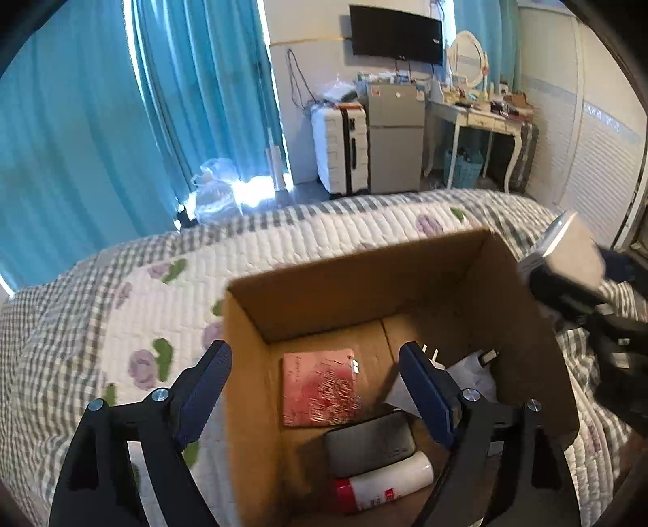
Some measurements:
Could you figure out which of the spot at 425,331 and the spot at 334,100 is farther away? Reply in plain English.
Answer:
That would be the spot at 334,100.
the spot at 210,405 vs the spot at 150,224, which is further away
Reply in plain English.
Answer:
The spot at 150,224 is the more distant one.
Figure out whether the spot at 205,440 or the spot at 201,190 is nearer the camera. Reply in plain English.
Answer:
It looks like the spot at 205,440 is nearer.
